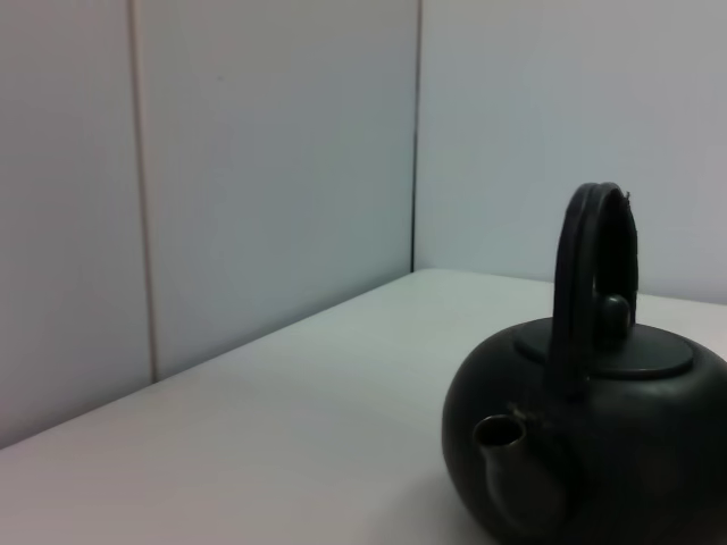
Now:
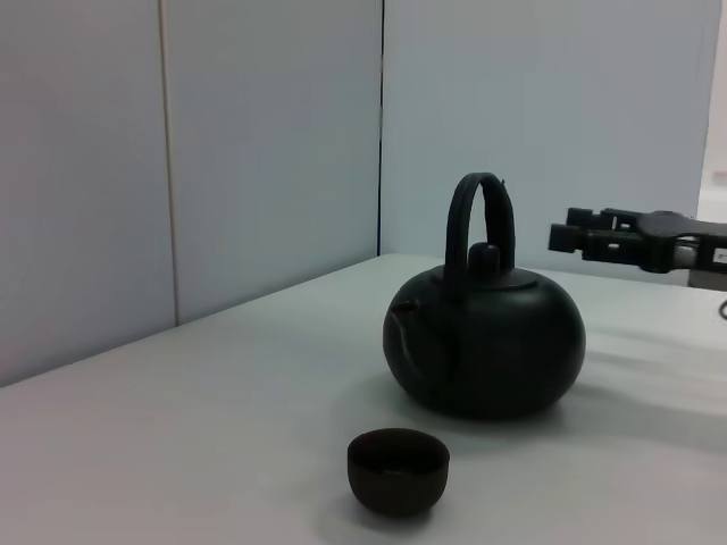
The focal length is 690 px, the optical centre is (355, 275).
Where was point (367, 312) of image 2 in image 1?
[404, 360]
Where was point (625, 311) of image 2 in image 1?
out of view
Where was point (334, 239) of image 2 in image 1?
[358, 255]
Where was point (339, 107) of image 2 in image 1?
[364, 92]
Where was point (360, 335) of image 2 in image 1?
[398, 399]
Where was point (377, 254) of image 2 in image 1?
[411, 271]
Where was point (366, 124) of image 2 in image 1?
[397, 113]
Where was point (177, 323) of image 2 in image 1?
[155, 377]
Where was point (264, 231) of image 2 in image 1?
[270, 251]
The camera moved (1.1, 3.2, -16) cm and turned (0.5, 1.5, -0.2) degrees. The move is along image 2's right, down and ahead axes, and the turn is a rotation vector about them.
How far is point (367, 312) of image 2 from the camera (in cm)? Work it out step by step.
Match in image 1: (404, 360)
Lens distortion: small
With the camera's turn undone = (404, 360) rotated by (-0.5, -1.5, 0.2) degrees = (386, 366)
Shift in y = 366 − 312 = 54 px
Pixels from centre = 366 − 275 = 91 px
Depth = (focal length × move down − pixels from centre × move ahead) / shift = (690 × 3.2 − 91 × (-16)) / 54 = (2208 − (-1456)) / 54 = 3664 / 54 = 67.9 cm
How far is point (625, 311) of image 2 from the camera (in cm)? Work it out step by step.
Match in image 1: out of view, so can't triangulate
Estimated depth ≈ 68.2 cm
